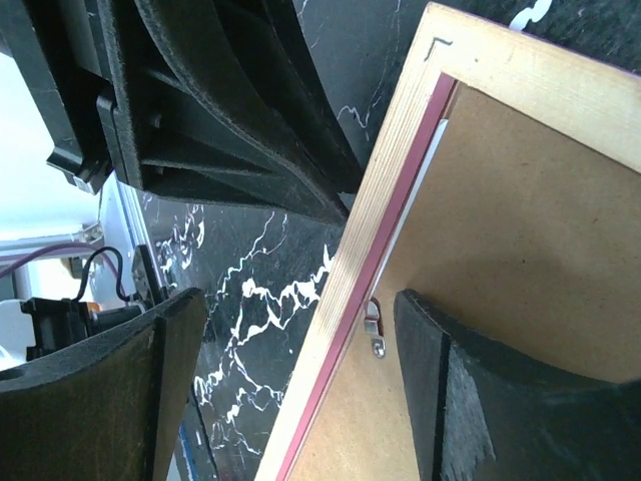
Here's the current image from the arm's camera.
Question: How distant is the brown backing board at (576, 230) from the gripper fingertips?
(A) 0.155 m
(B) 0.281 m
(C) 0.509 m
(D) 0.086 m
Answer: D

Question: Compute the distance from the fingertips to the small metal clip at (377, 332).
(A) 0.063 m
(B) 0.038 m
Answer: B

